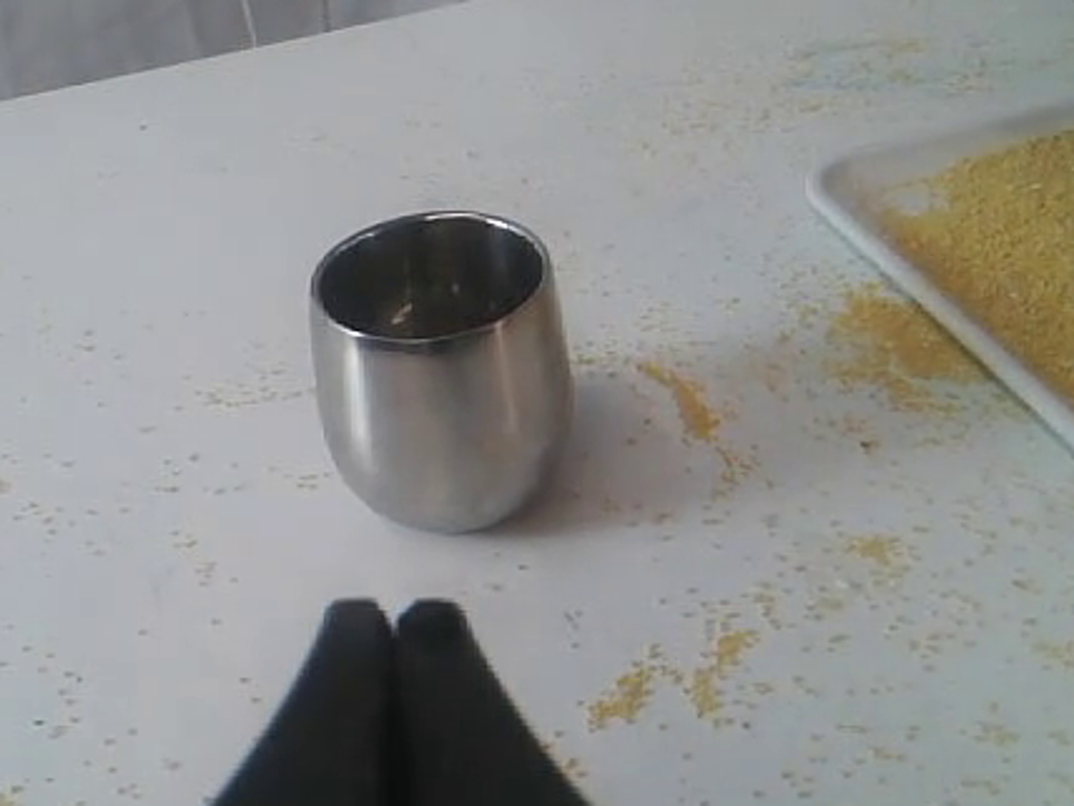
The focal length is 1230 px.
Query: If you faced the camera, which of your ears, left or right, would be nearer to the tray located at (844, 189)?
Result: left
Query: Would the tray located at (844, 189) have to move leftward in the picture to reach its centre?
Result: yes
